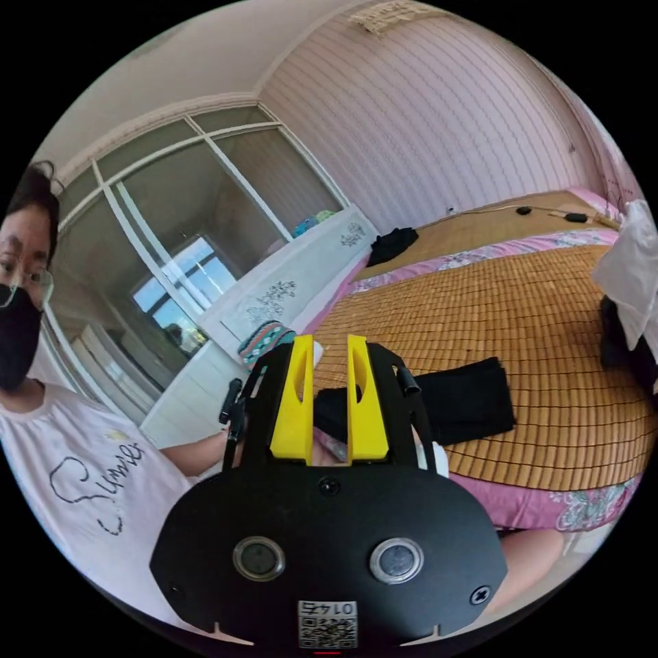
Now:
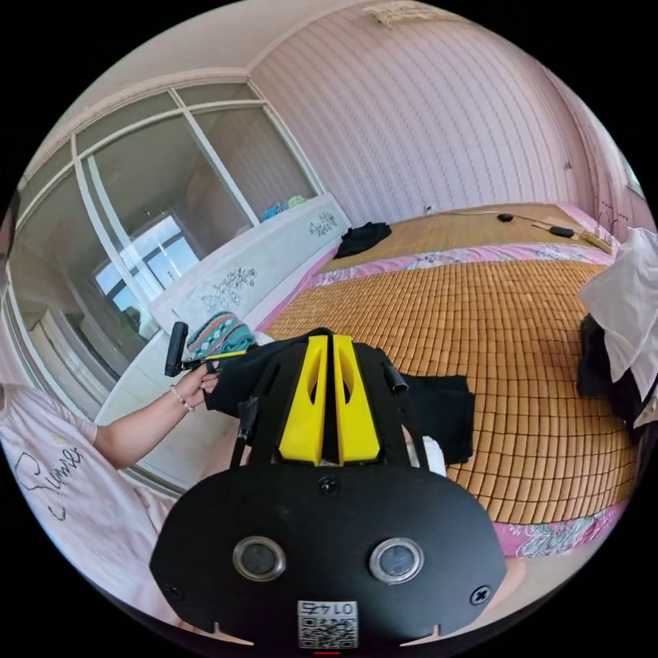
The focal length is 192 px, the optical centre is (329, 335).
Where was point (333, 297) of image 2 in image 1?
[371, 302]
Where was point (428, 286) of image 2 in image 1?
[459, 284]
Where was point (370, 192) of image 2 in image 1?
[393, 200]
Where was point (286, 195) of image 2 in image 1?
[313, 210]
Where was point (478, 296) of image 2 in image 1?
[505, 288]
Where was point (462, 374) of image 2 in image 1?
[498, 359]
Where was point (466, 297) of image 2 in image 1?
[495, 291]
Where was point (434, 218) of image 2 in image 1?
[457, 219]
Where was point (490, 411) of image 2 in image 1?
[525, 388]
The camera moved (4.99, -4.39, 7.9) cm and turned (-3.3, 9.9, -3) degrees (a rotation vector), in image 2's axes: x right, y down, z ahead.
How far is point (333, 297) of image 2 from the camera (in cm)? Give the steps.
Same point in image 1: (371, 302)
Lens distortion: small
Corrected for the turn = (371, 302) rotated by (3.3, -9.9, 3) degrees = (339, 293)
Parallax in x = 339 - 333 = 6 px, too small to triangulate
Depth by eye: about 126.1 cm
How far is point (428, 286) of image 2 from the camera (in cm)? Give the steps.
Same point in image 1: (459, 284)
Lens distortion: too large to triangulate
Depth by eye: about 85.5 cm
